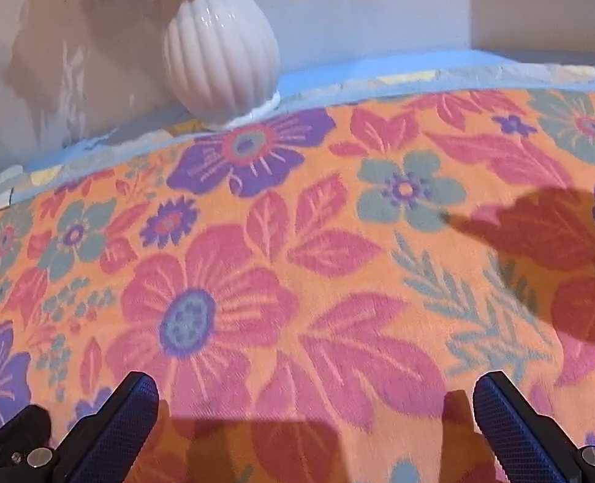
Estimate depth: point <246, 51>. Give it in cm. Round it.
25 cm
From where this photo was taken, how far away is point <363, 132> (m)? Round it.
0.23 m
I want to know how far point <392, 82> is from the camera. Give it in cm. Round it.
29 cm
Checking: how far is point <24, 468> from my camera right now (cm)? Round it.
5 cm
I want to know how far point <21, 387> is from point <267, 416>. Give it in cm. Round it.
15 cm
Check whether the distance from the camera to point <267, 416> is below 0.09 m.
no
